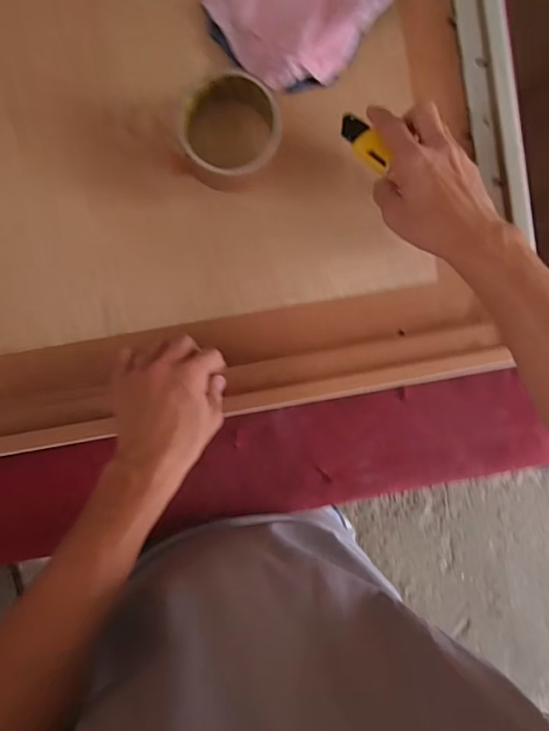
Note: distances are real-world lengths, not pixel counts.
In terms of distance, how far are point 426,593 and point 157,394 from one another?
4.122 ft

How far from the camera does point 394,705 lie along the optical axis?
235 millimetres

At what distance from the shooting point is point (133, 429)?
378 millimetres

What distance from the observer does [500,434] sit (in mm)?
514

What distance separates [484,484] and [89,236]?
1254mm

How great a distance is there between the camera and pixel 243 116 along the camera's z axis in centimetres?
44.7

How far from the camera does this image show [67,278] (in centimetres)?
45.7

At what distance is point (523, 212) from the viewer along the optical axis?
46.1 cm

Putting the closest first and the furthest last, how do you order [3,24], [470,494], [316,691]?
[316,691]
[3,24]
[470,494]

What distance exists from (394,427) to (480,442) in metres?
0.09

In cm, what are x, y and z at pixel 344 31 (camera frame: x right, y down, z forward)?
(6.1, -29.2, 43.8)

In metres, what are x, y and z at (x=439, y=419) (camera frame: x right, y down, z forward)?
(0.168, 0.055, 0.510)

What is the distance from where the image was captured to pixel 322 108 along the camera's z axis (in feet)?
1.46

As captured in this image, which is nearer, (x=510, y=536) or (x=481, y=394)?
(x=481, y=394)

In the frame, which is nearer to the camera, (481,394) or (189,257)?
(189,257)

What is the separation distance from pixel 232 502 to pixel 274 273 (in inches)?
9.04

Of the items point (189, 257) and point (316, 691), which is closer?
point (316, 691)

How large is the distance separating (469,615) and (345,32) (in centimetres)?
145.1

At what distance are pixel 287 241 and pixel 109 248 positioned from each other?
0.537 ft

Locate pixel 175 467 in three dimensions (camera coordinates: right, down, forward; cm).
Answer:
(-7.3, 7.6, 37.2)

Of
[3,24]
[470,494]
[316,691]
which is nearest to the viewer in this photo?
[316,691]

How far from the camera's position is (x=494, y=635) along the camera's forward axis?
1.42m

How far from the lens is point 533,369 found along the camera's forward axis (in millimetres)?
344
